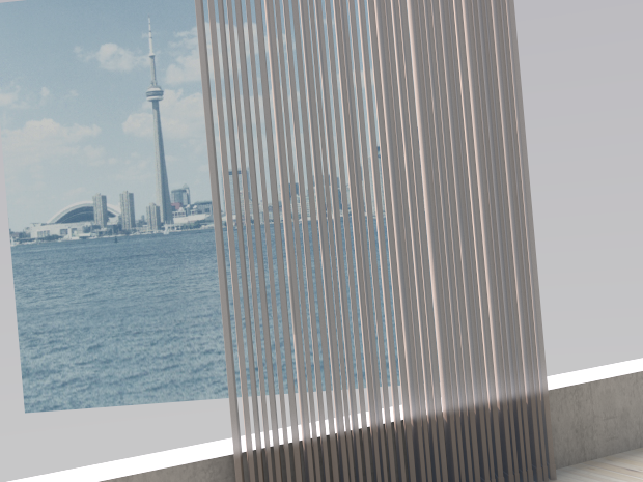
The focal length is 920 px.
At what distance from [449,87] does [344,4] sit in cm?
43

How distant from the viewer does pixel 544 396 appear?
298 centimetres

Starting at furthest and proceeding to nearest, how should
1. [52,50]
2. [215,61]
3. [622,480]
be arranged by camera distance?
[52,50]
[622,480]
[215,61]

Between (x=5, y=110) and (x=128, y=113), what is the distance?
14.5ft

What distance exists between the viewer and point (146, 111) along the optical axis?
32.1 meters

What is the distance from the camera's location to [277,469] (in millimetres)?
2492

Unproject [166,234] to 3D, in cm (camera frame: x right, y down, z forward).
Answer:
(-547, -22, 3216)

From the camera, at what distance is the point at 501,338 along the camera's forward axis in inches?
115

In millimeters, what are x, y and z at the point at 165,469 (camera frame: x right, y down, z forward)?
(-412, 602, 2412)

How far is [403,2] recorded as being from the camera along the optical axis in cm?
275

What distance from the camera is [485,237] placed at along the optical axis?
2905 mm

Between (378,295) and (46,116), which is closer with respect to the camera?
(378,295)

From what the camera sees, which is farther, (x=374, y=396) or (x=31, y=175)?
(x=31, y=175)

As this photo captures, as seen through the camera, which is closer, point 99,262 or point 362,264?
point 362,264

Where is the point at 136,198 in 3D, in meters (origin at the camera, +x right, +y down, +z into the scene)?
(-6.55, -1.51, 32.15)

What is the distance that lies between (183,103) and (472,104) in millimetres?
30015

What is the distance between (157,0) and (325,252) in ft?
102

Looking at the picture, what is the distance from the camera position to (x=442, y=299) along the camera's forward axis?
110 inches

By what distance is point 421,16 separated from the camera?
2.78m

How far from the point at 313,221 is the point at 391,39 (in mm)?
603

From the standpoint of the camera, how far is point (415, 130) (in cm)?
276

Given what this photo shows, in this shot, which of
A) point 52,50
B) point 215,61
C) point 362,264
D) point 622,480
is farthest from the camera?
point 52,50

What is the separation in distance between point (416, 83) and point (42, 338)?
3137 cm
